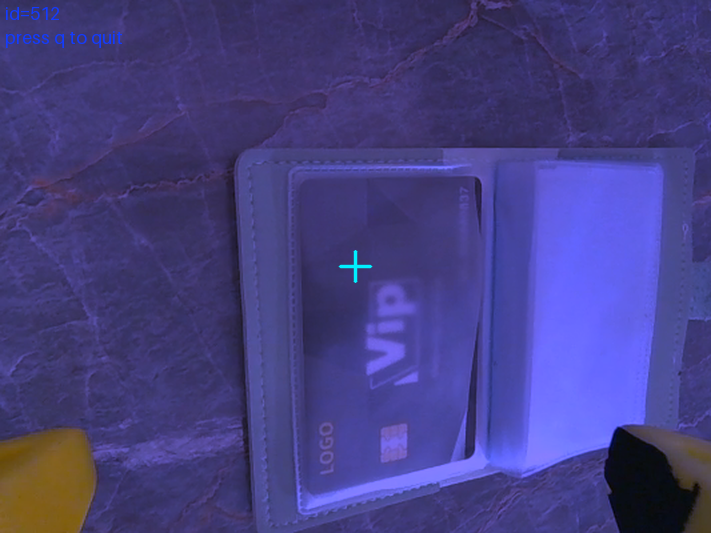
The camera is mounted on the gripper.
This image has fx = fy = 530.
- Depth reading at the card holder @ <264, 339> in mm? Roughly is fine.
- 136 millimetres
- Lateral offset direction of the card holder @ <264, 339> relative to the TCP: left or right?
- Left
